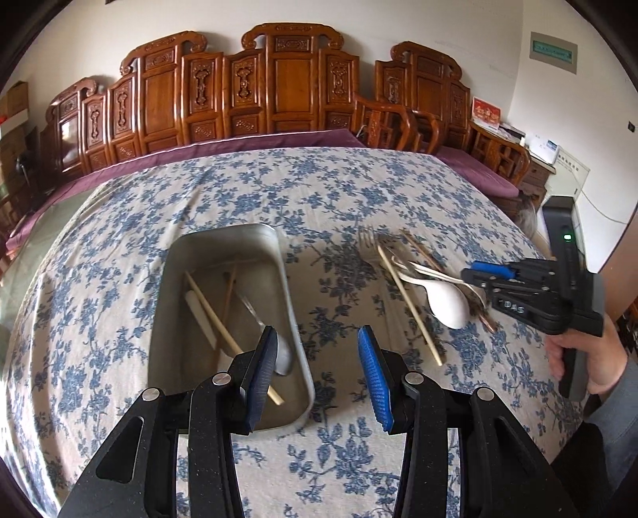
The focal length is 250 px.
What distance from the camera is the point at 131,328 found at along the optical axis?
0.706 ft

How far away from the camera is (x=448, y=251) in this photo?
0.342 m

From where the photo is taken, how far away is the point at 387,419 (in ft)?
0.209

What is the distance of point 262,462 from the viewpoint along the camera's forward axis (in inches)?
5.81

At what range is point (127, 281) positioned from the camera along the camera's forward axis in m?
0.260

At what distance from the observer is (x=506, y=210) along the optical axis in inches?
38.23

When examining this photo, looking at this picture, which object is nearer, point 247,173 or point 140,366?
point 140,366

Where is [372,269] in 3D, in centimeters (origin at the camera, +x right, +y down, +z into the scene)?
(6.8, -0.3, 30.5)

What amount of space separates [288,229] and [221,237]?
4.36 inches

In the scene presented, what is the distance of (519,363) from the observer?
0.210 metres

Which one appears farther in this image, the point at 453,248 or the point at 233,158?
the point at 233,158

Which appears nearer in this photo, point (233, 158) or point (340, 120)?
point (233, 158)

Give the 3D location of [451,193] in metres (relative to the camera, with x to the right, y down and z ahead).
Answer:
(0.312, -0.183, 0.496)

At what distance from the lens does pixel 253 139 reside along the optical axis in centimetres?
100.1

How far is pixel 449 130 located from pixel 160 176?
157.8cm

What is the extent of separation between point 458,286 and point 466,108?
1.601 m

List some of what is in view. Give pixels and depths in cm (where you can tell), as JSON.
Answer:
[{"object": "grey metal tray", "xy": [262, 292], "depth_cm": 26.6}, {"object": "metal spoon", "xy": [279, 351]}]

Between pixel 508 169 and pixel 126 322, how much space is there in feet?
5.417
